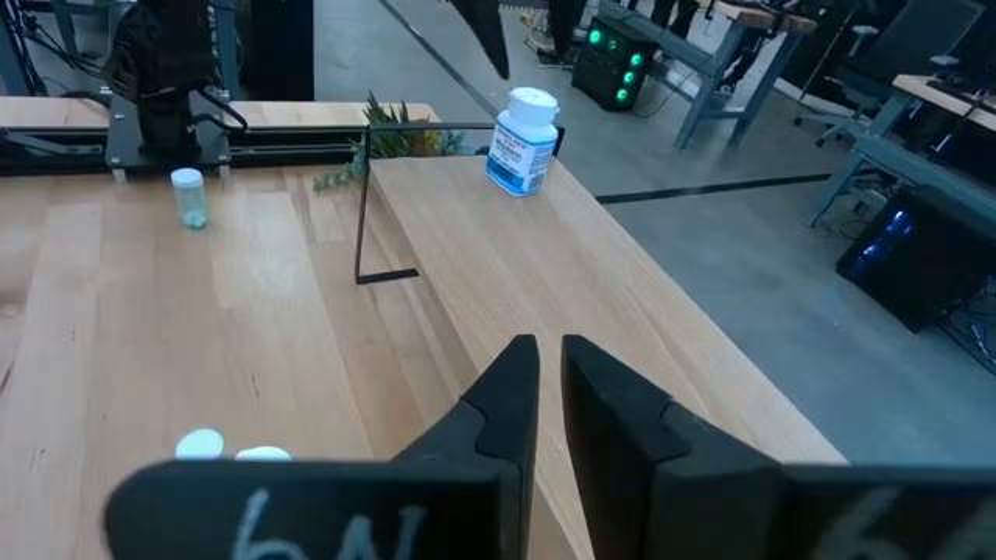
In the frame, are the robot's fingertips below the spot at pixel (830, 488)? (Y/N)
N.
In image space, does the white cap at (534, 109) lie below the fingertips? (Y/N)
N.
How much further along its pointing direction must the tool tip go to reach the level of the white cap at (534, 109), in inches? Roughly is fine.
Along the gripper's pointing direction, the white cap at (534, 109) lies ahead of the fingertips by 14 in.
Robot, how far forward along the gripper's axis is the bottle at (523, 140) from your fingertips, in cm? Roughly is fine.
Projected onto the approach axis, the distance from the fingertips to the bottle at (523, 140) comes to 34 cm.
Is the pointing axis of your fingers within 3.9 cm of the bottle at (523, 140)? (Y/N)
Y
